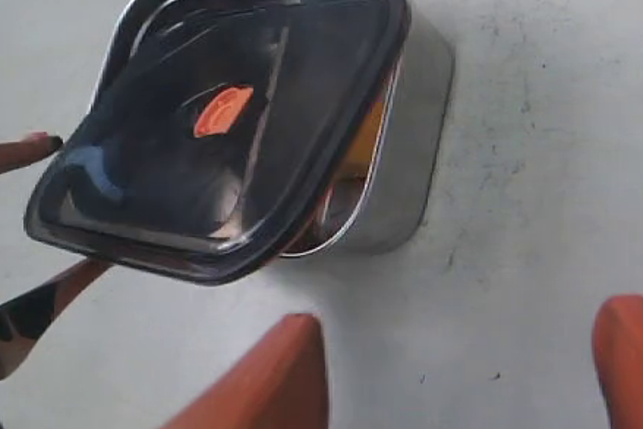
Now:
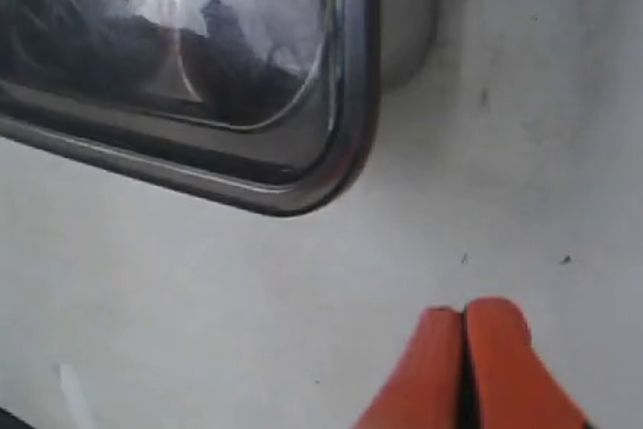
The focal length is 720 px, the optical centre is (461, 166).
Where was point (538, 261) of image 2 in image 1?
[478, 377]
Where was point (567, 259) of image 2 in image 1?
[498, 376]
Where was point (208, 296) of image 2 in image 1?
hidden
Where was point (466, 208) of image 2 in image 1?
[429, 339]
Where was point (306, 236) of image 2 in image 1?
hidden
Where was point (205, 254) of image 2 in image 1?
[201, 384]
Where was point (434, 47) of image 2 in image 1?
[420, 226]
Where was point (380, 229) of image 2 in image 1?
[360, 357]
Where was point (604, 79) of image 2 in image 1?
[532, 250]
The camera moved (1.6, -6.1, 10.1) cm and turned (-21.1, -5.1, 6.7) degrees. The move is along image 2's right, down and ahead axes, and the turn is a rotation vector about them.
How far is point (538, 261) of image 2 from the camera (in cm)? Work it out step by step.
Same point in image 1: (478, 377)
Lens distortion: small
Without the rotation = (478, 377) rotated by (21.1, 5.1, -6.7) degrees = (550, 100)
Parallax in y = 100 - 261 = -161 px
Pixels from centre = 100 - 166 = -66 px
Depth = (focal length * move down - pixels from centre * move ahead) / parallax = (720 * (-6.1) - (-66) * 10.1) / (-161) = (-4392 - (-666.6)) / (-161) = -3725.4 / (-161) = 23.1 cm
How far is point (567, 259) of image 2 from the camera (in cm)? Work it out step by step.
Same point in image 1: (498, 376)
Lens distortion: small
Without the rotation = (498, 376) rotated by (21.1, 5.1, -6.7) degrees = (569, 97)
Parallax in y = 97 - 259 = -162 px
Pixels from centre = 97 - 166 = -69 px
Depth = (focal length * move down - pixels from centre * move ahead) / parallax = (720 * (-6.1) - (-69) * 10.1) / (-162) = (-4392 - (-696.9)) / (-162) = -3695.1 / (-162) = 22.8 cm
